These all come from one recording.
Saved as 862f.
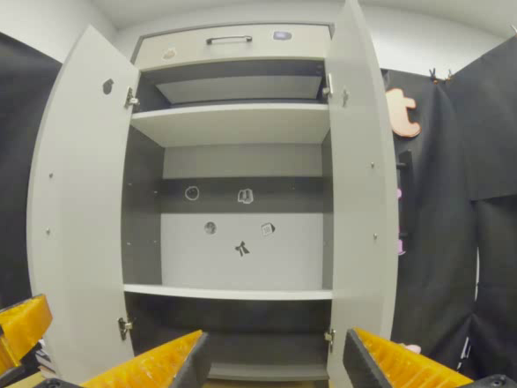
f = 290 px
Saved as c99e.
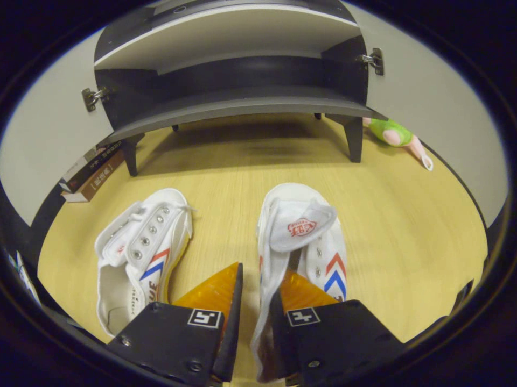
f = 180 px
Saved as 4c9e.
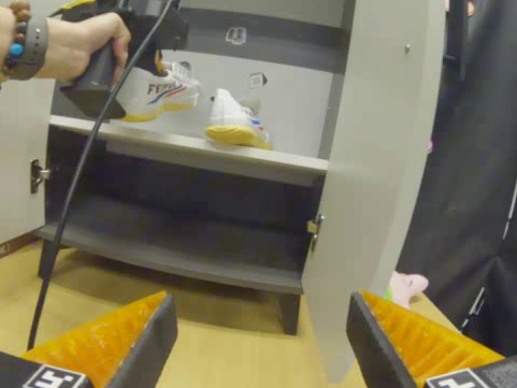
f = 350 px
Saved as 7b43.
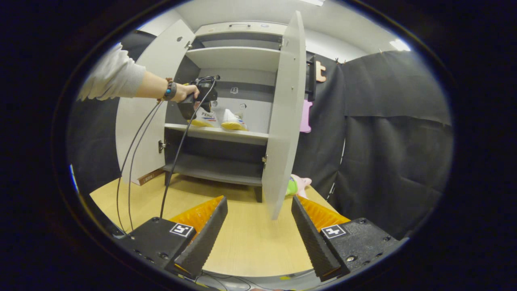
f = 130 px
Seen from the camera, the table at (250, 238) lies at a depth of 0.299 m.
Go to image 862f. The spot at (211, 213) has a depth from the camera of 0.829 m.
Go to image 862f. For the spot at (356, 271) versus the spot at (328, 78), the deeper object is the spot at (328, 78).
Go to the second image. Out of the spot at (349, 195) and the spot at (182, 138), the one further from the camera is the spot at (182, 138).
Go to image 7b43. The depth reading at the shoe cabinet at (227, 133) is 0.490 m.
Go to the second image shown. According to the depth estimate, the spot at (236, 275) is 0.119 m from the camera.
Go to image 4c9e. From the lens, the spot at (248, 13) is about 0.672 m away.
